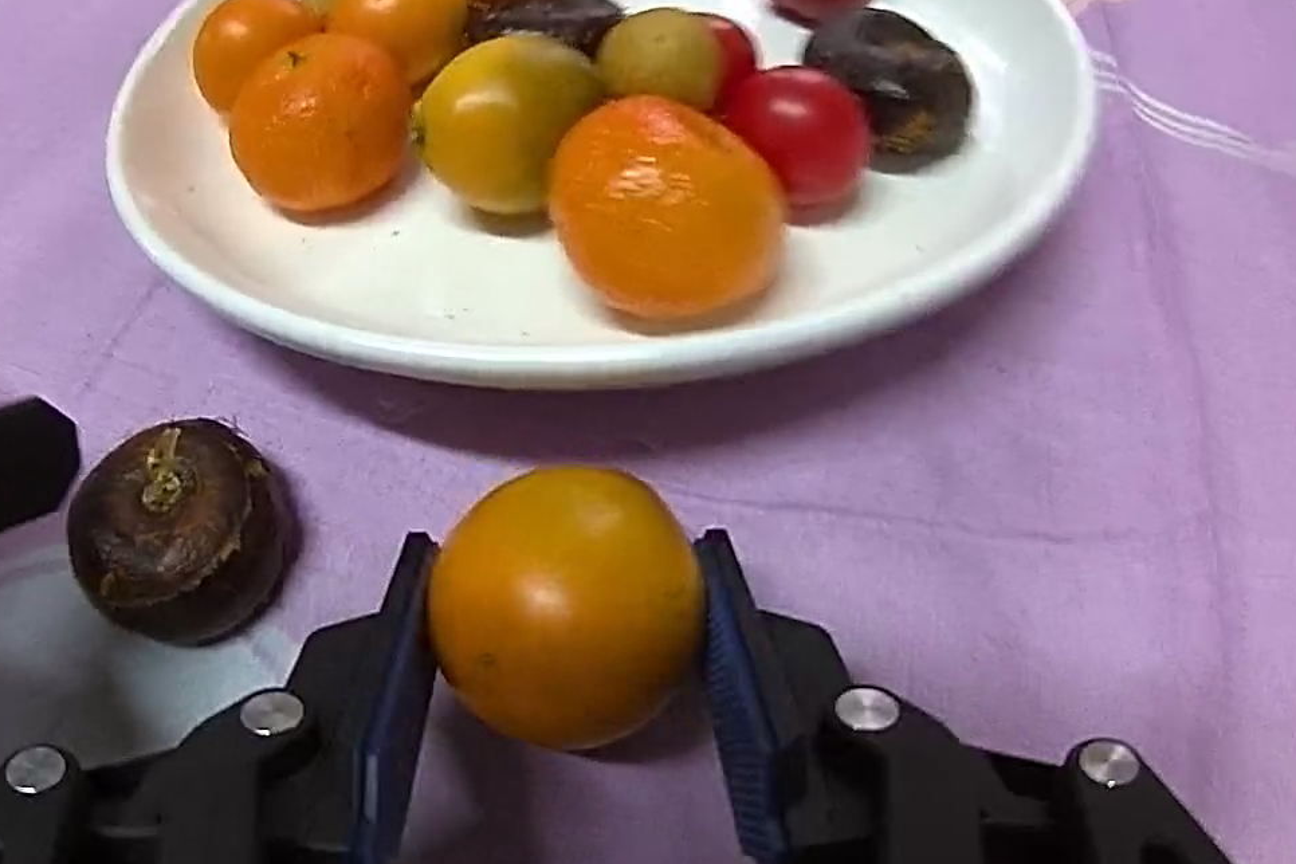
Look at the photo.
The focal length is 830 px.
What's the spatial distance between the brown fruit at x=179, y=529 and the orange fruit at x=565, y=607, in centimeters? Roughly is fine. 7 centimetres
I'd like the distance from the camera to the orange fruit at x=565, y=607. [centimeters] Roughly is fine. 10 centimetres
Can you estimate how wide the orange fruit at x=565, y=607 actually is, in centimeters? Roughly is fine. 4 centimetres
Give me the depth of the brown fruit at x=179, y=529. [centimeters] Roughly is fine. 12 centimetres
